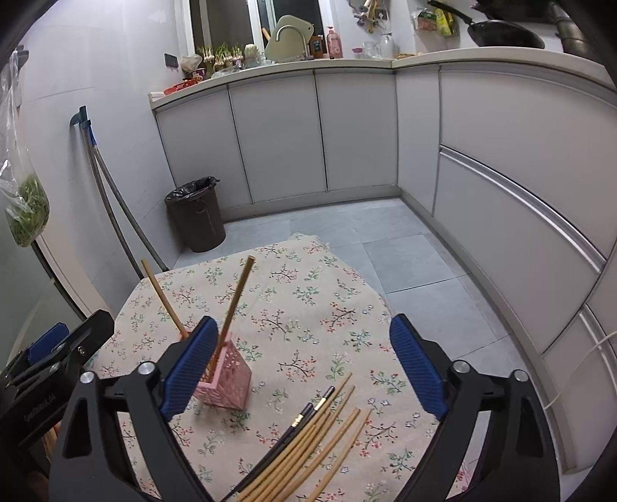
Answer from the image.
distance from camera to the surface at 156,286:
267 mm.
the surface at 303,334 to the surface at 190,289 straight line:
278 mm.
the surface at 327,217 depth estimate:
1214 mm.
the surface at 218,266 z distance from camera:
519 mm.
camera range to the surface at 210,269:
513 mm.
further back: the surface at 371,443 or the surface at 303,334:
The surface at 303,334.
the surface at 190,289 distance from viewpoint:
479 mm.
